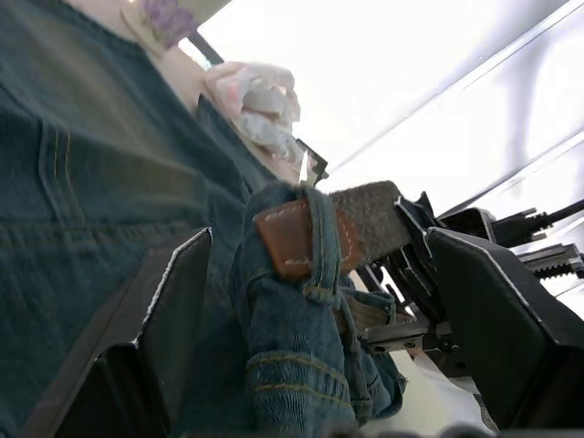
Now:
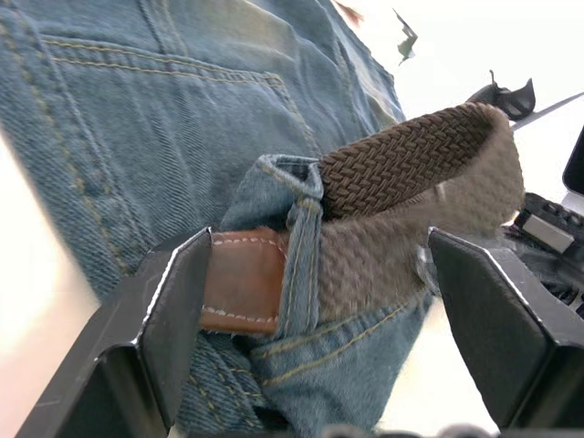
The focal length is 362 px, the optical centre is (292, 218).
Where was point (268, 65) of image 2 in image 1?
[175, 214]
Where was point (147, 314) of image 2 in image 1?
on the gripper
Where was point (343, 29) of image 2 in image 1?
[257, 167]
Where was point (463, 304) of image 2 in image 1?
on the gripper
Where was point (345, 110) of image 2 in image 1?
hidden
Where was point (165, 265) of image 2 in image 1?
on the gripper
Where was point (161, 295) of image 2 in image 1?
on the gripper
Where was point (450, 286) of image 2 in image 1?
on the gripper
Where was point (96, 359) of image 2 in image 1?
on the gripper
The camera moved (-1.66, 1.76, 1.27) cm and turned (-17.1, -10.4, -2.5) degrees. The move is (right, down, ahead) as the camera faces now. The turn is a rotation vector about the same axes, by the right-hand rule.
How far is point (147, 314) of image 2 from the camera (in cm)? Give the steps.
Match in image 1: it moves with the camera, so can't triangulate
Estimated depth ~ 6.3 cm
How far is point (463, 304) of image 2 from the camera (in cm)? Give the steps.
Match in image 1: it moves with the camera, so can't triangulate
Estimated depth ~ 8.3 cm
